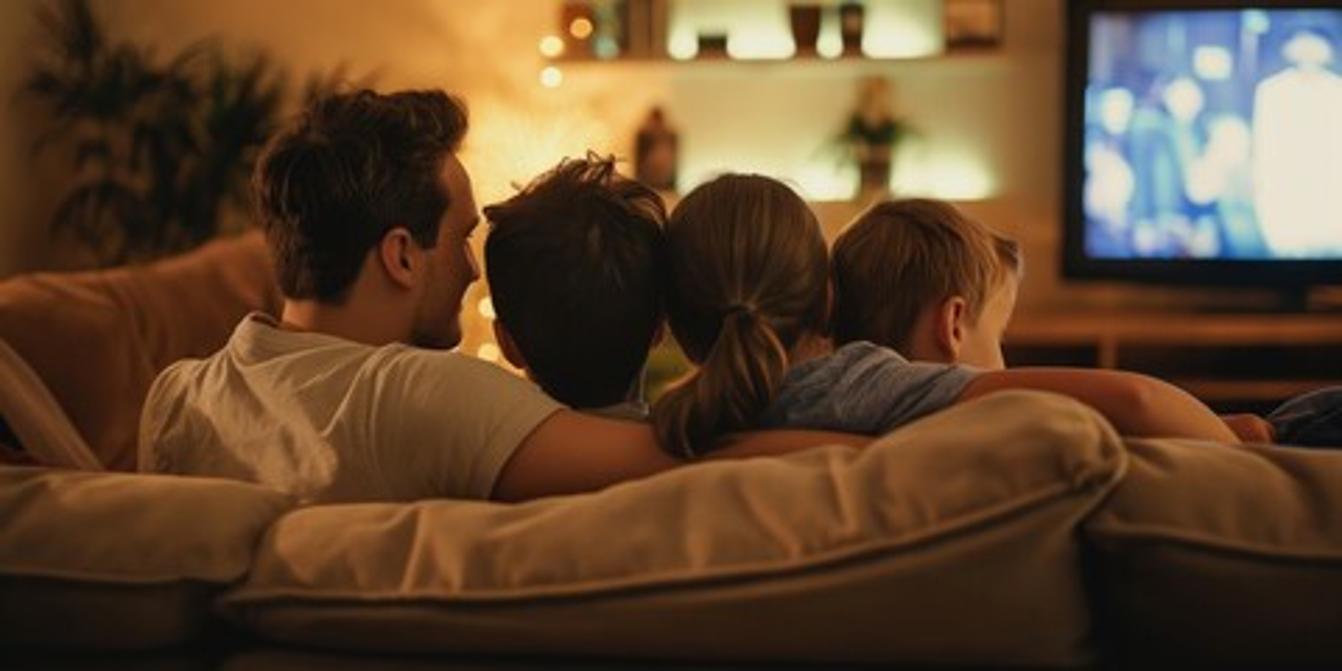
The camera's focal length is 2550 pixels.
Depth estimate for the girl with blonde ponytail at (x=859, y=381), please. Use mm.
Its depth is about 2733 mm.
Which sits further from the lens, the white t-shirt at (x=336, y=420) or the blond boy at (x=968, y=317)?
The blond boy is further away.
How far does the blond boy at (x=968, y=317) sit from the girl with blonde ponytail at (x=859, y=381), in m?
My estimate is 0.474 m.
